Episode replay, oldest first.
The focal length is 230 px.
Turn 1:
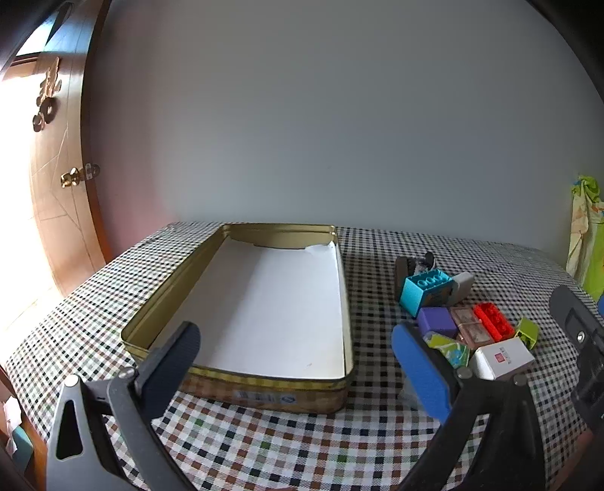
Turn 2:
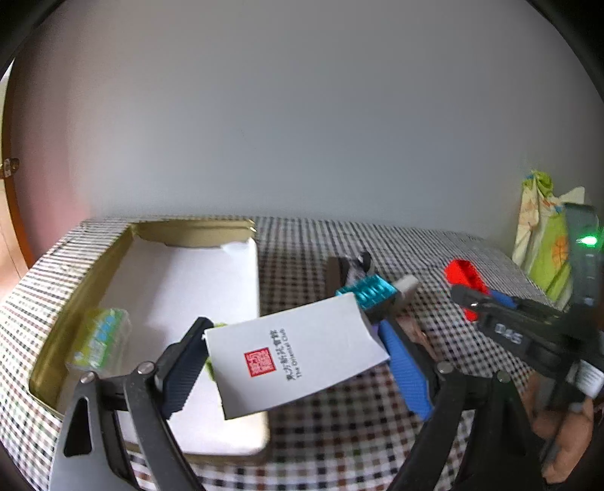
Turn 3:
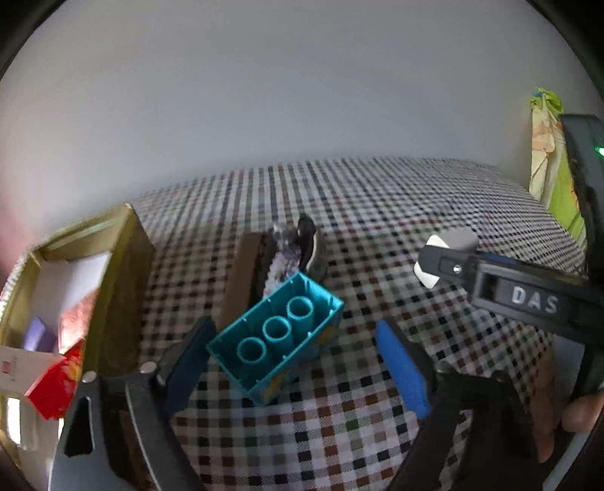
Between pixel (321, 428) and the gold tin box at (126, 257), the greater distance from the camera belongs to the gold tin box at (126, 257).
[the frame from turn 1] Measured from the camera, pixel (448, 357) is 160mm away.
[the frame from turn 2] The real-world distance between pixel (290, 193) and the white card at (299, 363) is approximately 411mm.
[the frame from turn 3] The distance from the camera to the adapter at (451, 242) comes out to 123mm.
